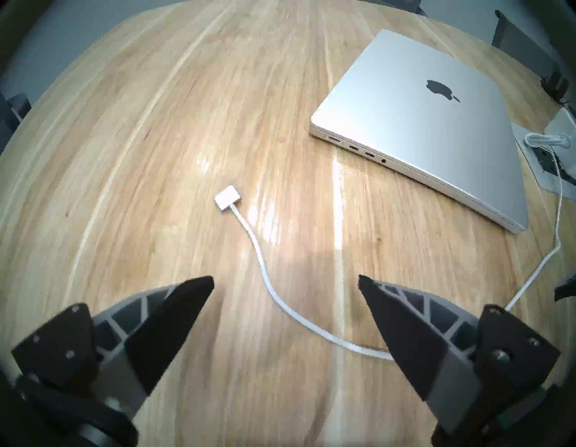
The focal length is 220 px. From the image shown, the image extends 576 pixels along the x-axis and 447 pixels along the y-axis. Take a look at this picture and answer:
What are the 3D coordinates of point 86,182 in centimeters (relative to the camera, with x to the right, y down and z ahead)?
(-18.5, -3.6, 17.3)

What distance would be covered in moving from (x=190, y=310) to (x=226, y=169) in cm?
12.5

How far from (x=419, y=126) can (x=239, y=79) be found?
0.204m

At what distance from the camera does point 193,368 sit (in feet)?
0.386

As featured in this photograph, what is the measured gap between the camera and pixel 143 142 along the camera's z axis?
195mm

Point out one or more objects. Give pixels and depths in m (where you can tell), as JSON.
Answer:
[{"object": "white power box", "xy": [558, 146]}, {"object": "MacBook", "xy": [430, 125], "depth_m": 0.196}, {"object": "charging cable", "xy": [271, 288]}]

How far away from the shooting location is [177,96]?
22.7cm

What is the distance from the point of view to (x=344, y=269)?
14.8 centimetres

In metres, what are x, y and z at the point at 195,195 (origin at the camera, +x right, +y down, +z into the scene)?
(-0.072, -0.021, 0.170)

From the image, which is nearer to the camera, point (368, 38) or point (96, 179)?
point (96, 179)

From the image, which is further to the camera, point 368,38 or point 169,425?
point 368,38

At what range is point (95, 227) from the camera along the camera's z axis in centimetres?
15.4

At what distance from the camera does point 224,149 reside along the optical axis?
192 millimetres

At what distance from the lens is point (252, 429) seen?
0.104 metres

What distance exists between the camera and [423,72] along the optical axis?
24.5cm

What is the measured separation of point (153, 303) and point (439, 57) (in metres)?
0.451

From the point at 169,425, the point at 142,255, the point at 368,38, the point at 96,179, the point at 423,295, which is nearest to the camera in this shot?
the point at 423,295

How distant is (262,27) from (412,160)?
13.38 inches
